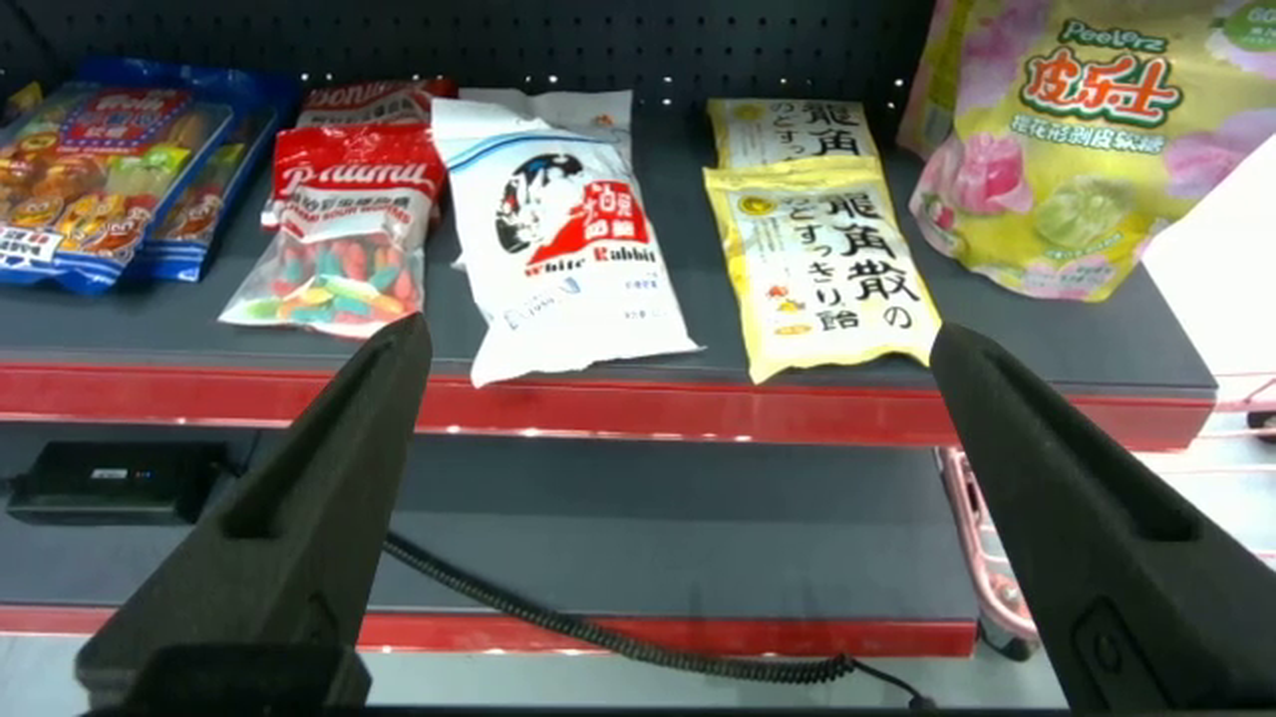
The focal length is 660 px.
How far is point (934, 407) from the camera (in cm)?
34.0
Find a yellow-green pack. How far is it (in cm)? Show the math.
Location: (826, 279)
Edges: (730, 276), (910, 256)
Apparent size = √((910 − 730)² + (276 − 256)²) = 181 px
Actual size ≈ 10.3 cm
Depth = focal length × actual size ÷ apparent size = 660 × 10.3 ÷ 181 = 37.6 cm
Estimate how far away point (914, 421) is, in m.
0.344
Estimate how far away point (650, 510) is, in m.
0.615
